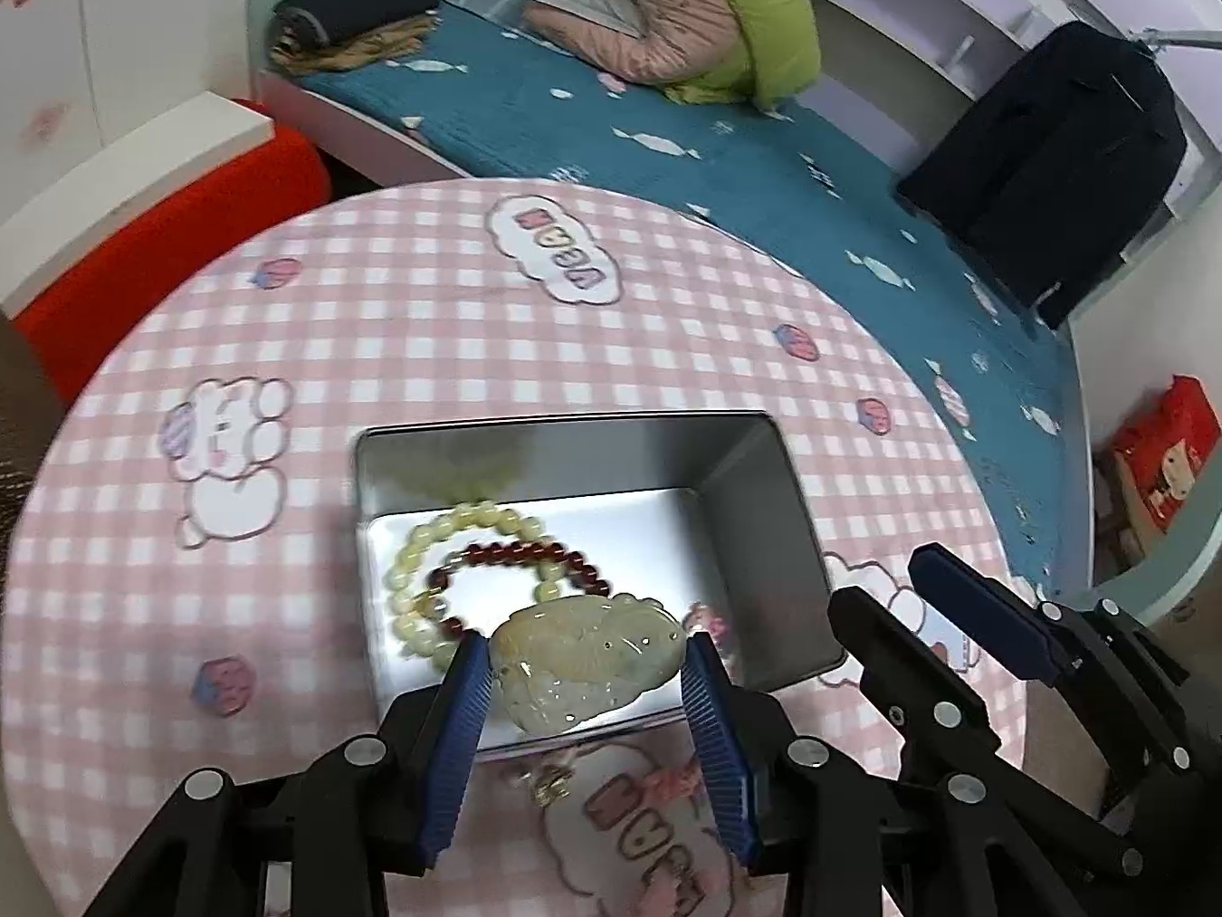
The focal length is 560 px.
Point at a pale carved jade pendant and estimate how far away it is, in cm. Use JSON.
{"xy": [586, 667], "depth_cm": 11.0}
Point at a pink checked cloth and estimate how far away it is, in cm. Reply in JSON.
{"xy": [368, 305], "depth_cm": 24.3}
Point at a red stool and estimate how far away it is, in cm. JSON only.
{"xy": [169, 224], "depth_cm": 65.8}
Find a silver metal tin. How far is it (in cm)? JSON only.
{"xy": [753, 513], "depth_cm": 21.0}
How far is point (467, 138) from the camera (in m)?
0.74
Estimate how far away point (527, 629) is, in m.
0.11
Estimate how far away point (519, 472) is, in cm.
19.5
